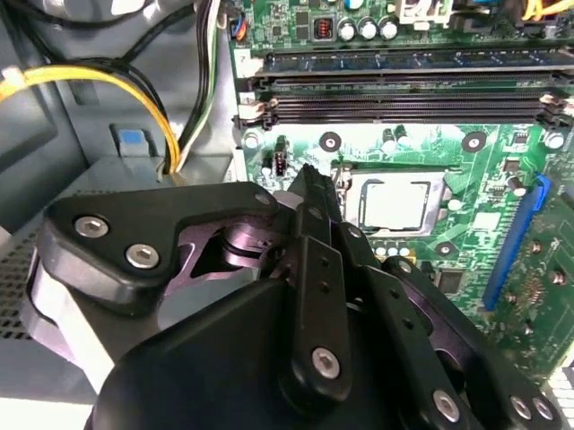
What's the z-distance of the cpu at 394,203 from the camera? 20.7 cm
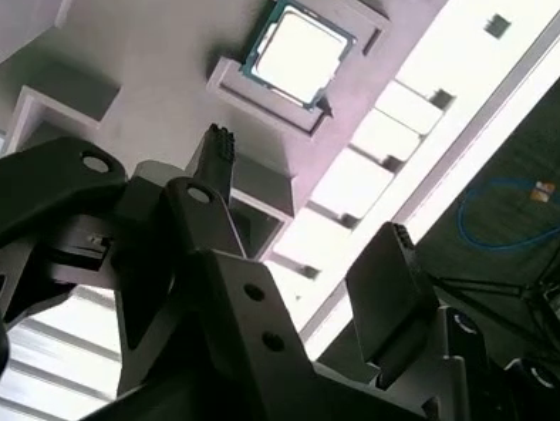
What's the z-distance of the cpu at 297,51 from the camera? 24.6 cm
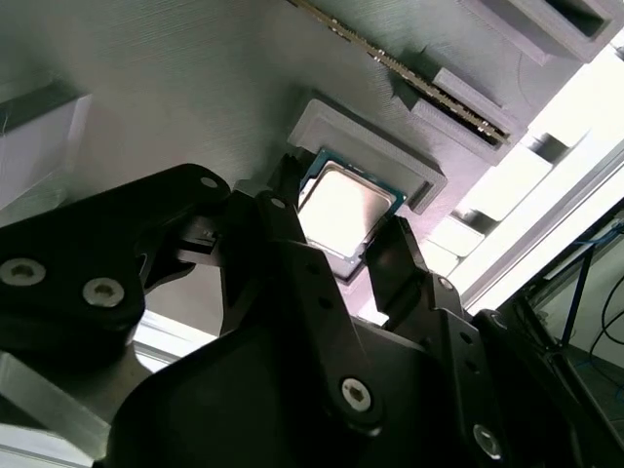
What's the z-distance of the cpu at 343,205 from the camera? 14.3 cm
